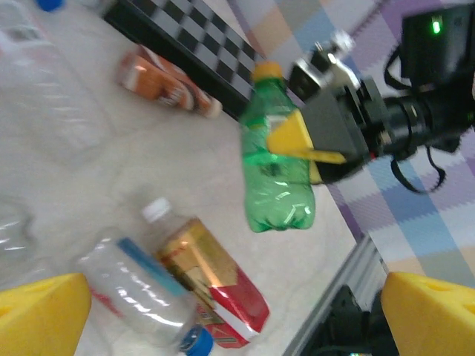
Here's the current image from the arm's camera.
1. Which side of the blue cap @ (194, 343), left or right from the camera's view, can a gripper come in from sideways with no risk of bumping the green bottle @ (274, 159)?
Left.
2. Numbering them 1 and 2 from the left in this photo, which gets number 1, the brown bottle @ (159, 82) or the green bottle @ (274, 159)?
The brown bottle.
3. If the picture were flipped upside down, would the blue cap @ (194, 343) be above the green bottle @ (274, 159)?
Yes.
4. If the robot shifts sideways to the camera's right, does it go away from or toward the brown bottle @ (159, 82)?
Away from.
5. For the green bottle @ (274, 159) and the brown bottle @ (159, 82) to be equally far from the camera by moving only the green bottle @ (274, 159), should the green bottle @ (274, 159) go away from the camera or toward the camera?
Away from the camera.
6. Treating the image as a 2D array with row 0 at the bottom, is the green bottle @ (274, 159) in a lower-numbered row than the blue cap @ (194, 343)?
No.
